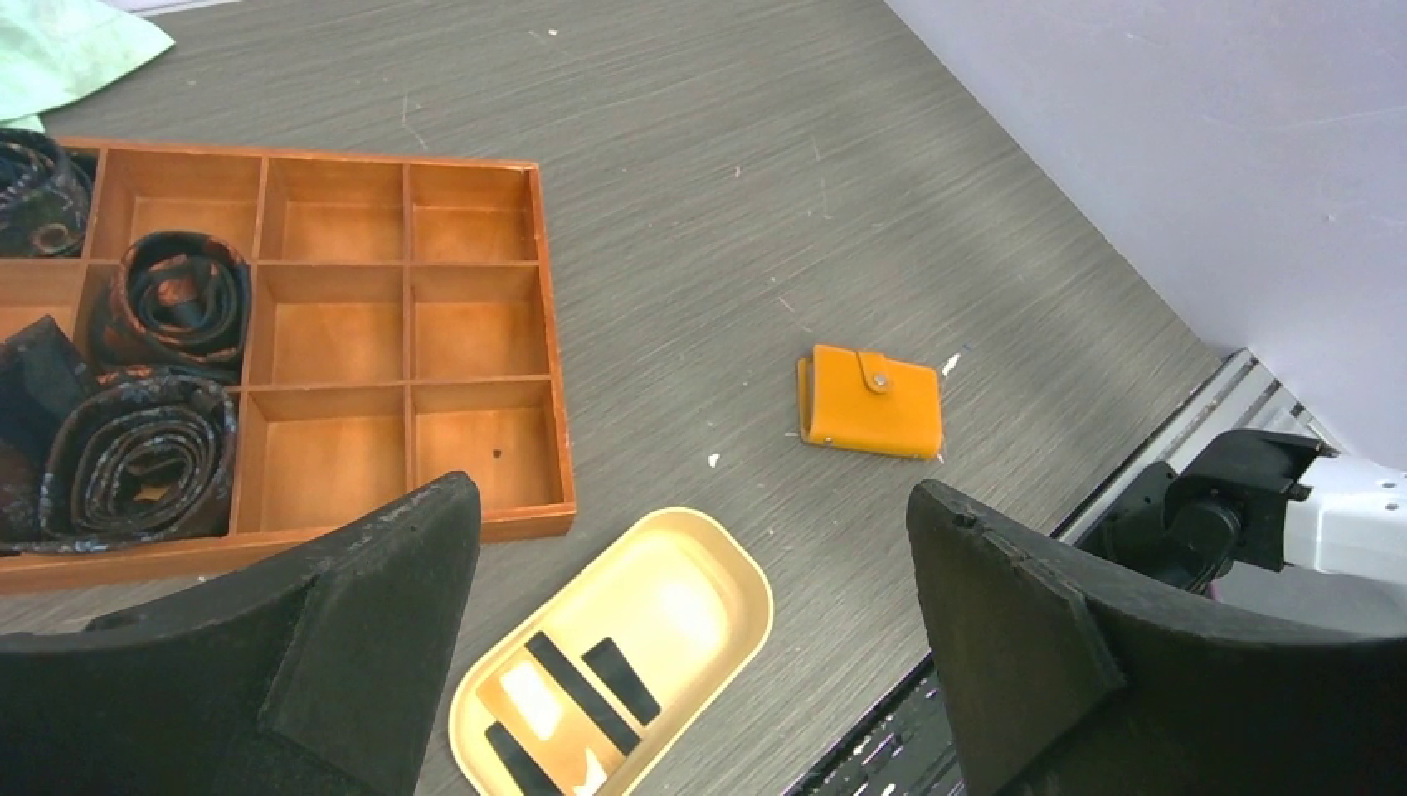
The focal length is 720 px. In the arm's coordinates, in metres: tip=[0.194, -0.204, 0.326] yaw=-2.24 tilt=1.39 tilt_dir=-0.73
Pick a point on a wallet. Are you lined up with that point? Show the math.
Wallet: pixel (871, 413)
Spot straight below the gripper: (550, 685)
Gap right in the image ≈ 0.215 m
Gap up in the image ≈ 0.193 m
Image right, in the arm's axes = (cos(yaw), sin(yaw)) = (cos(-2.24), sin(-2.24)) = (-0.620, -0.784)
Image up, in the arm's axes = (-sin(yaw), cos(yaw)) = (0.784, -0.620)
Move = gap right × image right + gap up × image up = 0.215 × (-0.620, -0.784) + 0.193 × (0.784, -0.620) = (0.018, -0.288) m
New position = tip + move = (0.194, -0.204) + (0.018, -0.288) = (0.212, -0.492) m
Length of the move = √(0.018² + (-0.288)²) = 0.289 m
Lined up (within 0.02 m)? 0.289 ≥ 0.02, so no
